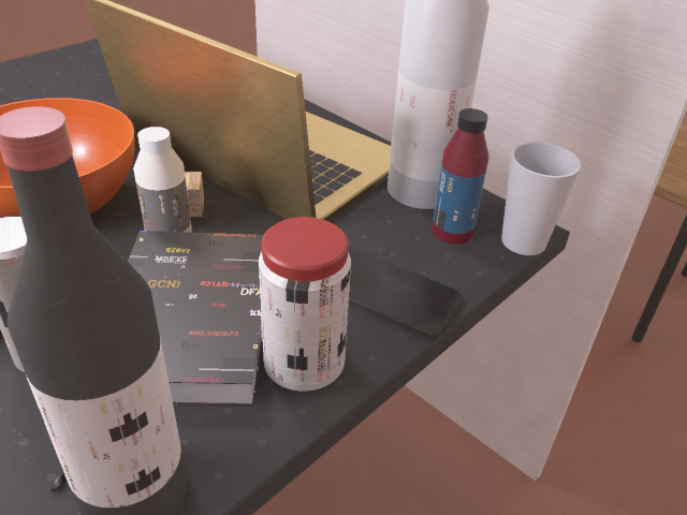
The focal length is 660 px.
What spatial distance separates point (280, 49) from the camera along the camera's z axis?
1.39 m

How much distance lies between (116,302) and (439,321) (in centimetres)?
35.3

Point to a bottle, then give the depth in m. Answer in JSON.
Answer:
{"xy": [462, 179], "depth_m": 0.692}

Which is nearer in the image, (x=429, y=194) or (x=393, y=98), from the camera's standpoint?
(x=429, y=194)

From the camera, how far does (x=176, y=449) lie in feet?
1.51

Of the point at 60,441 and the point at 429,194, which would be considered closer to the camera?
the point at 60,441

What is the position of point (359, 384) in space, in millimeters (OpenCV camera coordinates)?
(14, 112, 582)

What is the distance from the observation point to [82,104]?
0.80 meters

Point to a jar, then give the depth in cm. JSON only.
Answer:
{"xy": [304, 302], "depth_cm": 50.1}

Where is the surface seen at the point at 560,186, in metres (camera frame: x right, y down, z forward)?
(0.223, -0.073, 0.668)

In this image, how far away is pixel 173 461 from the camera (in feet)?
1.50

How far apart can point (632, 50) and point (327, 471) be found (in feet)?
3.29

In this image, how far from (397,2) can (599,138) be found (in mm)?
415

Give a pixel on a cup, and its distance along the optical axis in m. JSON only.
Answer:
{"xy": [536, 194], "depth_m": 0.677}

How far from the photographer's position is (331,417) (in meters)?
0.55

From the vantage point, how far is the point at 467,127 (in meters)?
0.67

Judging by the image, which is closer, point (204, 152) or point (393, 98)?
point (204, 152)

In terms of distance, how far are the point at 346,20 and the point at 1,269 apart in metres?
0.88

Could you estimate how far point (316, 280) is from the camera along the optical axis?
493mm

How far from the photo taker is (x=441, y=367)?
146.6 cm
